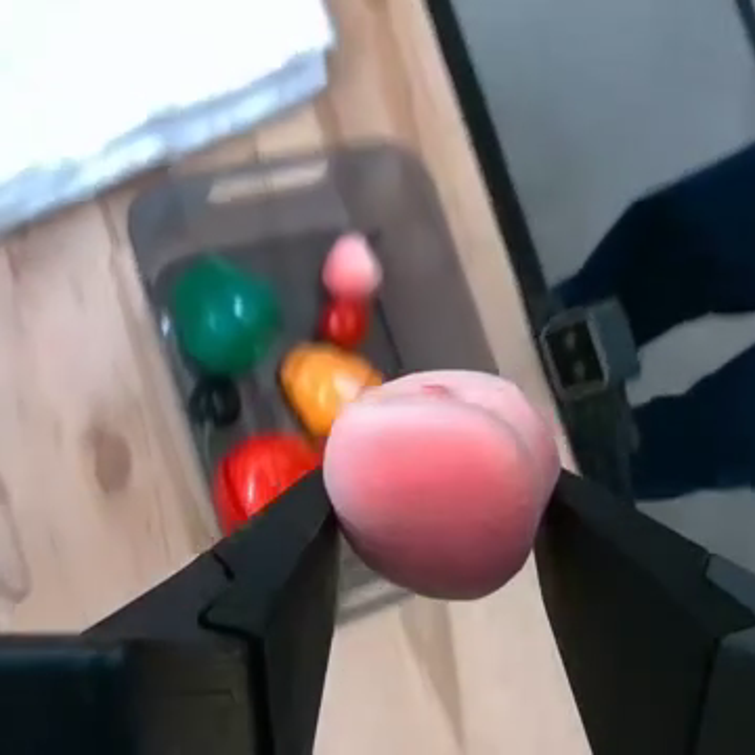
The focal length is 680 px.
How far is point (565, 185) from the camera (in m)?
1.493
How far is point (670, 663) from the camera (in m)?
0.065
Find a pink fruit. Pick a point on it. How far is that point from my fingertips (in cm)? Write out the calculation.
Where the fingertips would meet: pixel (448, 502), depth ≈ 11.0 cm
Pink fruit: pixel (439, 468), depth ≈ 8.3 cm
Forward = object depth - fingertip depth = 8.3 - 11.0 = -2.7 cm
Right of the fingertips ≈ -0.4 cm
Down from the fingertips ≈ -0.9 cm
Total distance = √(forward² + right² + down²) = √((-2.7)² + (-0.4)² + (-0.9)²) = 2.9 cm
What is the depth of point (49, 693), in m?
0.035
